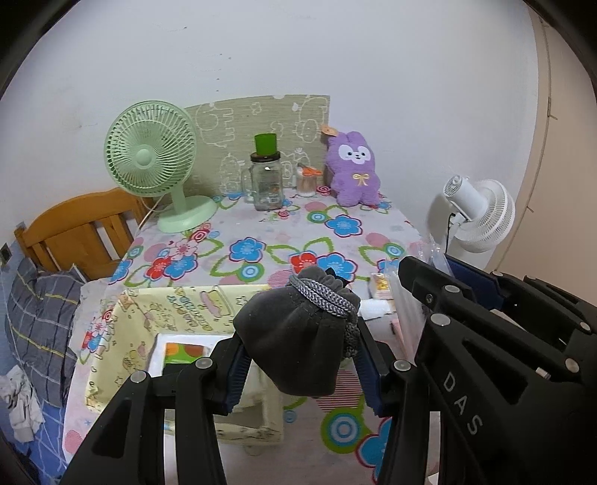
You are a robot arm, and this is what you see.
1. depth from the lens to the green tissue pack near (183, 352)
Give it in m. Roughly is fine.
I'd estimate 0.24 m.
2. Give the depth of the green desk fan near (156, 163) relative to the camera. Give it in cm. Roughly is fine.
Close to 36 cm.
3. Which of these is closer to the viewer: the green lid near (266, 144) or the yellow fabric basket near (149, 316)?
I'd say the yellow fabric basket.
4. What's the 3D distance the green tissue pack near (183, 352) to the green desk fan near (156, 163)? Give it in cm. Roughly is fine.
Close to 35 cm.
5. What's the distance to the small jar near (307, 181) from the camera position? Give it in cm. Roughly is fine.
The small jar near (307, 181) sits about 59 cm away.
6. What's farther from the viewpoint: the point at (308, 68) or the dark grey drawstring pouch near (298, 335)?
I think the point at (308, 68).
